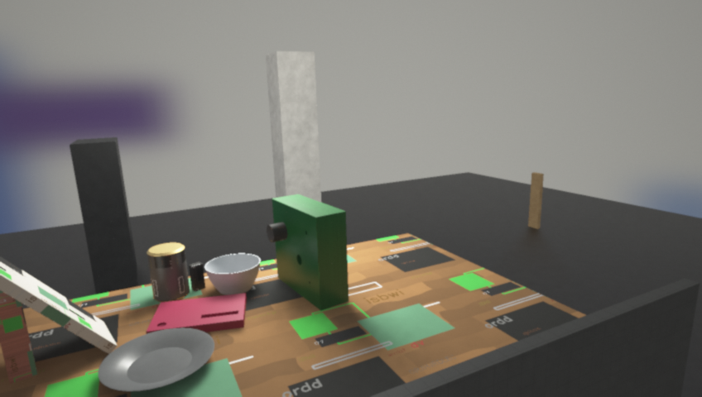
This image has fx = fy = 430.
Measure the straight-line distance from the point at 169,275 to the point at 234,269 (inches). 6.1
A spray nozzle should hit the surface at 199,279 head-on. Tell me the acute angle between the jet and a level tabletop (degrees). 0
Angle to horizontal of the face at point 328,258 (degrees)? 90
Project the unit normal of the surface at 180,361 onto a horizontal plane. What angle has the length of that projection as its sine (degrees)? 0
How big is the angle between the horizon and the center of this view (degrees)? 13
